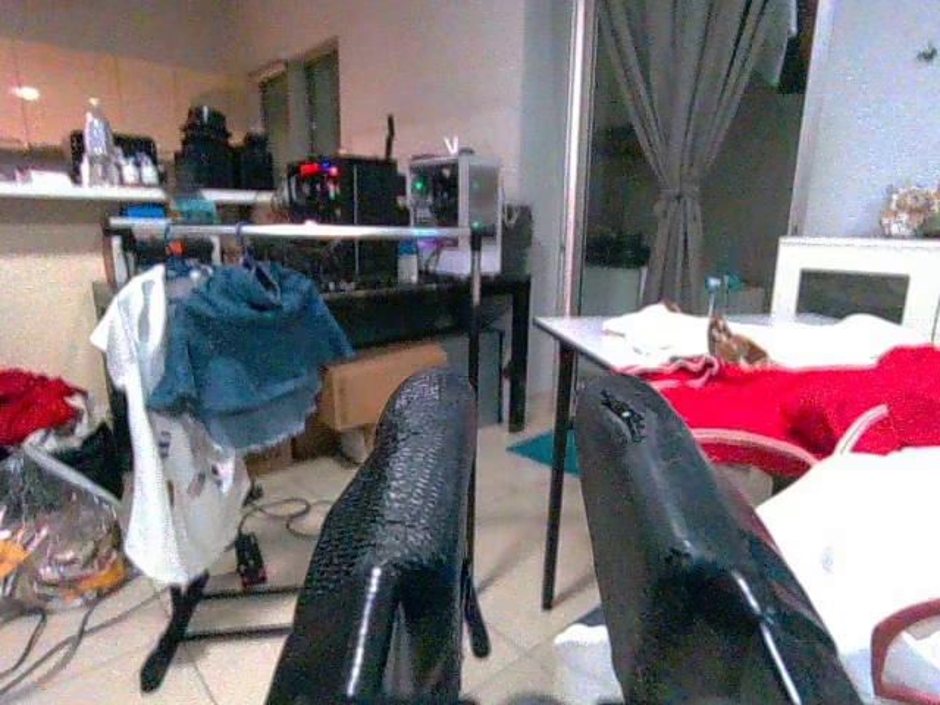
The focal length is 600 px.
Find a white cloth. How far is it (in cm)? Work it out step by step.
Position in the image: (191, 483)
Edge pixels: (147, 272), (196, 575)
Apparent size = √((196 − 147)² + (575 − 272)²) = 307 px
Real size ≈ 60.0 cm
Depth = focal length × real size ÷ apparent size = 600 × 60.0 ÷ 307 = 117.3 cm
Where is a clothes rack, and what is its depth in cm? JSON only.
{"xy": [187, 598], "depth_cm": 131.6}
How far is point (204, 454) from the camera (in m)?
1.173
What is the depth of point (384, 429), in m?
0.077
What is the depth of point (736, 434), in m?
0.606
